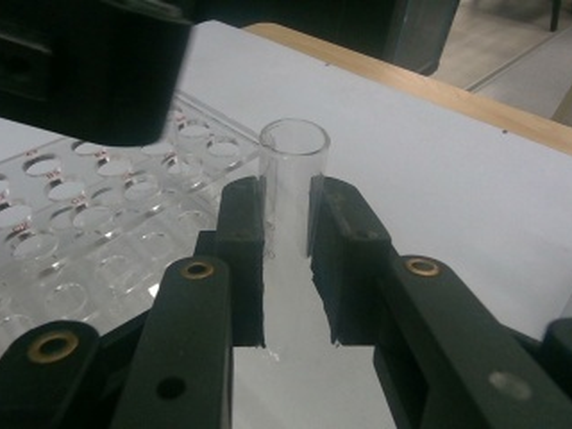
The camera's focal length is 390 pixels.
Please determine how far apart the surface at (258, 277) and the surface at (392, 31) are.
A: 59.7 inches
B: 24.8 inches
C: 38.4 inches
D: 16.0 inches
A
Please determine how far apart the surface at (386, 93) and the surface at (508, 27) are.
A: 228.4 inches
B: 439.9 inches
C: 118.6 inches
C
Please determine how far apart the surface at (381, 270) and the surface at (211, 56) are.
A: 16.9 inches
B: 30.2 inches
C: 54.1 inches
A
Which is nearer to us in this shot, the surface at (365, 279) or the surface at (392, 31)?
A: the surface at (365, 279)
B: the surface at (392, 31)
A
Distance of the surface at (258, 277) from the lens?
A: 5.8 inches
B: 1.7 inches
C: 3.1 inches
C
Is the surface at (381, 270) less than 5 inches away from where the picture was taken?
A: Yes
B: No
A
